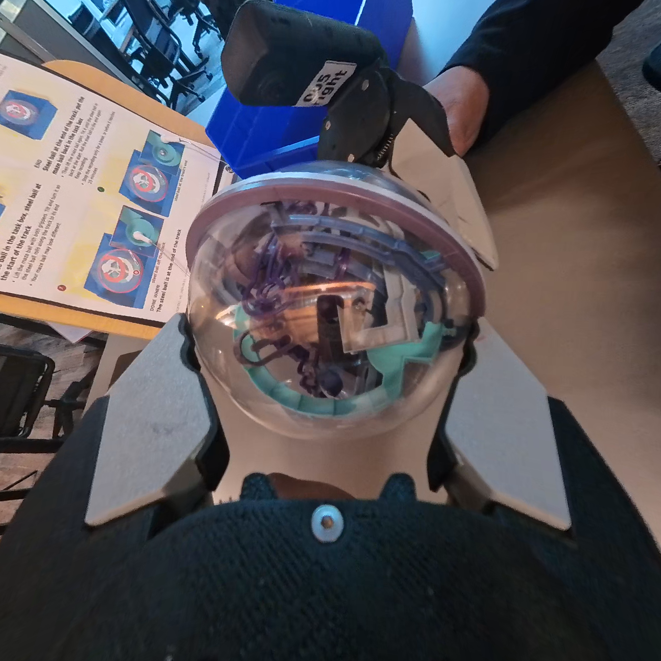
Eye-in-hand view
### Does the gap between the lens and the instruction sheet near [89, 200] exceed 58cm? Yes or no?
no

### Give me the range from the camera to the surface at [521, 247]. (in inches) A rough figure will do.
The camera is 9in from the surface at [521, 247].

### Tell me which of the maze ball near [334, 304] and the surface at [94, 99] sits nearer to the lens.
The maze ball near [334, 304] is the nearer one.

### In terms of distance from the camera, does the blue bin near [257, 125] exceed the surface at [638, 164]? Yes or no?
yes

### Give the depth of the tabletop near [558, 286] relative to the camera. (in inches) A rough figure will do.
Its depth is about 8in.

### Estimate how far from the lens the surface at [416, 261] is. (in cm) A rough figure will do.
Looks like 11cm.

